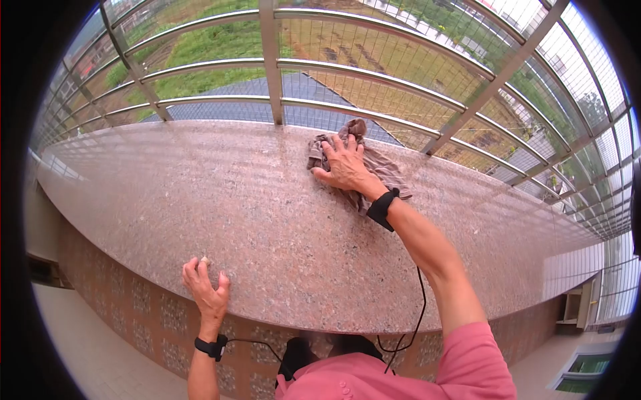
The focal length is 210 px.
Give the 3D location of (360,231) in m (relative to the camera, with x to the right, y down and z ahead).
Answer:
(0.053, 0.048, 0.438)

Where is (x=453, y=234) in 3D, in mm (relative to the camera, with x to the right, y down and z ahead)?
(304, 66, 467)

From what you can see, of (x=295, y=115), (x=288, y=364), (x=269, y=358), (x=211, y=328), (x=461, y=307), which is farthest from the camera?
(x=269, y=358)

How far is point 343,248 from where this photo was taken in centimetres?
42.3

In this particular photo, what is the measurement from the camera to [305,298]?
1.262 feet

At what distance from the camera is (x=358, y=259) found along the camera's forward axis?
0.421m

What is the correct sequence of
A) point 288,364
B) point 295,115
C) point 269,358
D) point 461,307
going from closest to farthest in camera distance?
point 461,307 < point 295,115 < point 288,364 < point 269,358

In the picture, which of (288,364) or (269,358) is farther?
(269,358)

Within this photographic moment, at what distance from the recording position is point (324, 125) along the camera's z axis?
52.1cm

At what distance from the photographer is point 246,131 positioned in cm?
47.2

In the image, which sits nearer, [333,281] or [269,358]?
[333,281]

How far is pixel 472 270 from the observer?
446 mm

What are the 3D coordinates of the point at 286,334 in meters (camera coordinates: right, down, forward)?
(-0.298, 0.768, 1.058)

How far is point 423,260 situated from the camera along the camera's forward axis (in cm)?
29.8

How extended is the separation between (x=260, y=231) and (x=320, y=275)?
155mm

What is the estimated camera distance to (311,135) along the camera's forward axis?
0.491m

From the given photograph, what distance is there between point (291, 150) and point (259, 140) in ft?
0.298

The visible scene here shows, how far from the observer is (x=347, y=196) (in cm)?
45.5

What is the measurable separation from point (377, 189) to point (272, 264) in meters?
0.254

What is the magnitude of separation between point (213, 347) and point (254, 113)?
576mm

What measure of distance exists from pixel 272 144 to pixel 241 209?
0.176 meters

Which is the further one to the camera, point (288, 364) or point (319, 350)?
point (319, 350)

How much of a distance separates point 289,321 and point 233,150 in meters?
0.414
